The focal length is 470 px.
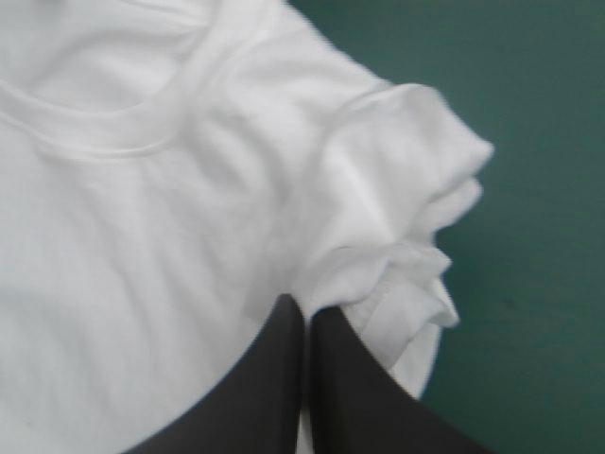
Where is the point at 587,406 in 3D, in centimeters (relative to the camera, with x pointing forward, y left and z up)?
(19.6, -11.9, -8.4)

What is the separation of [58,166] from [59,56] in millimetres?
56

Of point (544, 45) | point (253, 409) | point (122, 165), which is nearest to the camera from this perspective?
point (253, 409)

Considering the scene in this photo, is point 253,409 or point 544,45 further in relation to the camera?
point 544,45

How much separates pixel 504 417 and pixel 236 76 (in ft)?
0.625

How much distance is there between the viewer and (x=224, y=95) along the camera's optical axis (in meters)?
0.215

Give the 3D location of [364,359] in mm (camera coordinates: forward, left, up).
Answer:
(87, -12, -29)

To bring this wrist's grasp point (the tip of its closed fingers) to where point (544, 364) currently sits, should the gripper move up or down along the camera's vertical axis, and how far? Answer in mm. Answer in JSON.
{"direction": "down", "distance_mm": 35}

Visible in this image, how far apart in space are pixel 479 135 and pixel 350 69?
0.205 feet

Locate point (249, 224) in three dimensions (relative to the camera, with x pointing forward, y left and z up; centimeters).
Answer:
(22.2, 2.5, -0.9)

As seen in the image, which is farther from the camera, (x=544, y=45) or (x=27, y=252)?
(x=27, y=252)

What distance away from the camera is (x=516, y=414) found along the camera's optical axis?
0.662ft

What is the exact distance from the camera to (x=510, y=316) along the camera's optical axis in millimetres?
200

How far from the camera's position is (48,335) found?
0.809 feet

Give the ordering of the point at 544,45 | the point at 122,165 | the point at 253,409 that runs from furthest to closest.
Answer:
1. the point at 122,165
2. the point at 544,45
3. the point at 253,409

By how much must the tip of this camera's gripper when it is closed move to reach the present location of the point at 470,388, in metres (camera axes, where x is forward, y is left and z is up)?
(0.083, -0.072, -0.047)

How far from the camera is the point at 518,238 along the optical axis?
0.198 meters

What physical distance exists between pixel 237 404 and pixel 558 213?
17.1cm

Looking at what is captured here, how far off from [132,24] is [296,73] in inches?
3.43

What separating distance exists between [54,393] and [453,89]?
249mm

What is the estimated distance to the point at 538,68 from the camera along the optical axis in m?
0.194

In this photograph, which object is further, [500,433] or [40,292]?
[40,292]

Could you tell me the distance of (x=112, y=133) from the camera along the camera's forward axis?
0.759 ft

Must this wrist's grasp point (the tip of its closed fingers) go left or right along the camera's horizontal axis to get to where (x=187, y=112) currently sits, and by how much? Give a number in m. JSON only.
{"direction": "left", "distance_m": 0.056}

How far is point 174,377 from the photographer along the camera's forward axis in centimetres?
23.2

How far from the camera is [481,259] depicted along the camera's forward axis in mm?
202

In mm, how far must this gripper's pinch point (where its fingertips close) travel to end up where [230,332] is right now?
111
